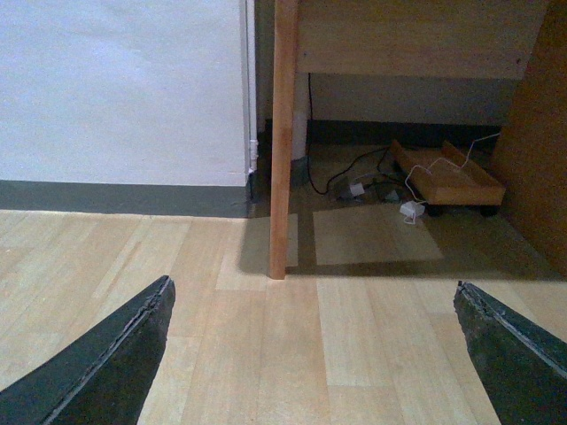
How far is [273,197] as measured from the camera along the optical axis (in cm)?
74.4

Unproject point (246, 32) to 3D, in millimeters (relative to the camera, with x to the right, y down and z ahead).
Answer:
(-87, -443, 840)

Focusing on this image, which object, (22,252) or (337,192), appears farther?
(337,192)

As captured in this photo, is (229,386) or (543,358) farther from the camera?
(229,386)

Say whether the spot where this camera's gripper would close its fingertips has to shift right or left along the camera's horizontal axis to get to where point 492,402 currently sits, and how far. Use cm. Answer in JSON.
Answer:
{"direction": "right", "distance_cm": 4.2}

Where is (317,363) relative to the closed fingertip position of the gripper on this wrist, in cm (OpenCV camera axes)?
(5.7, 26.0, 57.7)

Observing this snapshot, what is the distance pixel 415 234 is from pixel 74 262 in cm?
95.1

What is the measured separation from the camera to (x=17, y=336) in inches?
28.19

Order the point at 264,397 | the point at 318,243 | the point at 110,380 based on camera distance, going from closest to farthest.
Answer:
the point at 110,380, the point at 264,397, the point at 318,243

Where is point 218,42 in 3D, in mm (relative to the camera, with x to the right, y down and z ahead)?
(-152, -410, 825)

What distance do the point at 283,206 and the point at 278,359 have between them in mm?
306

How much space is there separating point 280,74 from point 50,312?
0.71 m

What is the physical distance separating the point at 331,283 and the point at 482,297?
2.631 ft

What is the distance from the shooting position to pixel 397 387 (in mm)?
636

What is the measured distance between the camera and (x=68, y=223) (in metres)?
1.05

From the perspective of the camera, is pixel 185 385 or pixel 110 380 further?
pixel 185 385

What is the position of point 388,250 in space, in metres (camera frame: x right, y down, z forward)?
(0.298, 0.092, 0.999)

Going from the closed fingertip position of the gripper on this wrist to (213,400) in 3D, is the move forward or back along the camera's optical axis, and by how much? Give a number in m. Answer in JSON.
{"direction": "forward", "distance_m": 0.512}

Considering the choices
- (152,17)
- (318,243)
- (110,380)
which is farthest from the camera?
(318,243)

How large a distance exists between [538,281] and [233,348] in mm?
795

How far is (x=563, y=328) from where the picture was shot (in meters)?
0.77

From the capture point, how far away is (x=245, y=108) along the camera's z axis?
2.897 feet

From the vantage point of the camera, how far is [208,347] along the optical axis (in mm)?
707

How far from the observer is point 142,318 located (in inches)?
3.15

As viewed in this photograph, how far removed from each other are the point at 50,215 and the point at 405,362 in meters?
1.03

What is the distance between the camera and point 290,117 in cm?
70.6

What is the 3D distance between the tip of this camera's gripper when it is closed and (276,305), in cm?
72.8
